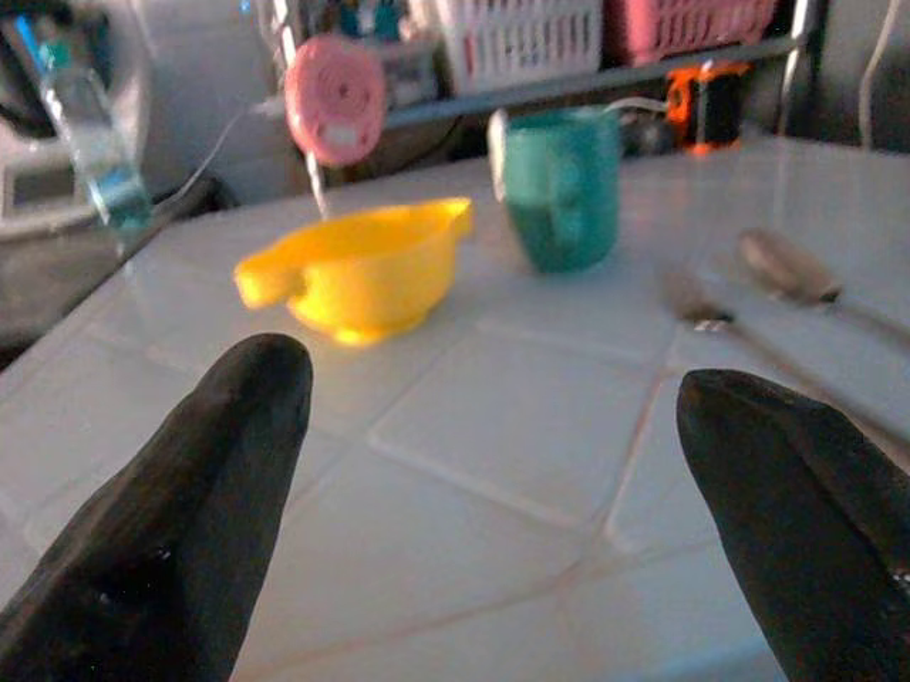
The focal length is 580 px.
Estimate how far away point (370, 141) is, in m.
0.737
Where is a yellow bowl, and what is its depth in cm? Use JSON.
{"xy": [361, 277], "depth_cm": 28.6}
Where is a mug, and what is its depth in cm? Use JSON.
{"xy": [555, 159], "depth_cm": 32.1}
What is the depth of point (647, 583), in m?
0.165
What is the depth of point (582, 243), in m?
0.352
